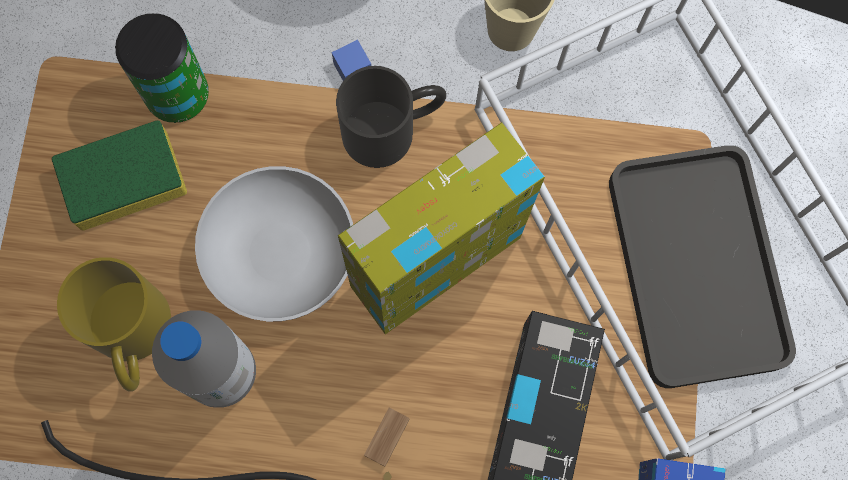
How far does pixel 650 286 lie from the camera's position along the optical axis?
1.085 metres

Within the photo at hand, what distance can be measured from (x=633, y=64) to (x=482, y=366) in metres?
0.354

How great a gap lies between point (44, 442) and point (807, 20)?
88.0cm

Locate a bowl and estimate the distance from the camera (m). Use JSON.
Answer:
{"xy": [273, 243], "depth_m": 1.089}

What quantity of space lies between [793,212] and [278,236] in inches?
20.22

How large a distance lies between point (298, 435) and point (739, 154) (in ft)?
1.689

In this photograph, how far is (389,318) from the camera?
100.6 cm

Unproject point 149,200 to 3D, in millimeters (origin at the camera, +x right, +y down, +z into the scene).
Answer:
(-269, -39, 1080)

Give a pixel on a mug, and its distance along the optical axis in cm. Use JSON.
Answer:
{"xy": [111, 312], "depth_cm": 107.0}

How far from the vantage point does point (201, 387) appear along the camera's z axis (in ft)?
3.016

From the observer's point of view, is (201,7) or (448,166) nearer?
(448,166)

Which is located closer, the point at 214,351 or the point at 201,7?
the point at 214,351

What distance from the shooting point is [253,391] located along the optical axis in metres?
1.058

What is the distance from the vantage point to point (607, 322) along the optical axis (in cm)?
107.9

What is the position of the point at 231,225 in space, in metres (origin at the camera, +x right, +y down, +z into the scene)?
(-0.189, -0.014, 1.085)

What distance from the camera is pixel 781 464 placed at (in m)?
1.048

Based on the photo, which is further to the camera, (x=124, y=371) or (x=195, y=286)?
(x=195, y=286)

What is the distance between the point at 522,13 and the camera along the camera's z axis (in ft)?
3.784

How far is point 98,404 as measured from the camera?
1.053 metres
